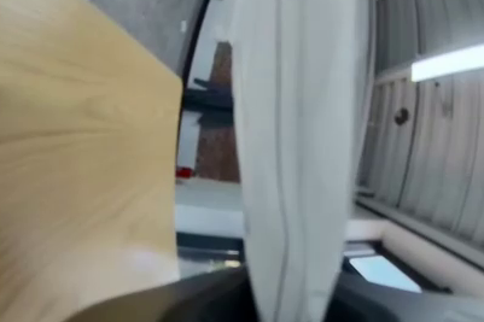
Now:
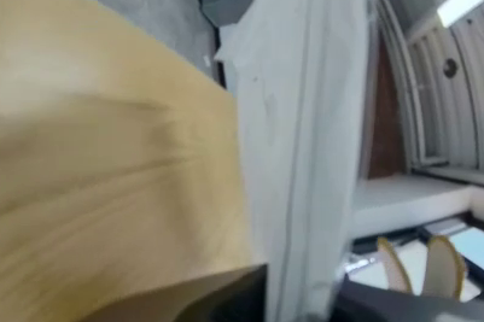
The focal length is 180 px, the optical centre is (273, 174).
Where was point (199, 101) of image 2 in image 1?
[137, 80]
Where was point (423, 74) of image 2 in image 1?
[377, 113]
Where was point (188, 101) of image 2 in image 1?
[125, 79]
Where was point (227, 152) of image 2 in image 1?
[153, 131]
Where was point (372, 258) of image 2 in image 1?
hidden
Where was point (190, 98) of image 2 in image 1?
[128, 75]
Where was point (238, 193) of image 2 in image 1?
[154, 171]
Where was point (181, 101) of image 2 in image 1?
[117, 78]
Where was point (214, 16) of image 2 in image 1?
out of view
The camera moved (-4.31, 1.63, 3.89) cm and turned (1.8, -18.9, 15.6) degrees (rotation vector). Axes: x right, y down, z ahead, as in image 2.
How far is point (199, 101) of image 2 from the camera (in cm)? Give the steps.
Same point in image 1: (137, 80)
Lens distortion: too large to triangulate
Depth ≈ 21.3 cm
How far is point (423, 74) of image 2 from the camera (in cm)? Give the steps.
Same point in image 1: (377, 113)
Lens distortion: too large to triangulate
Depth ≈ 195.6 cm
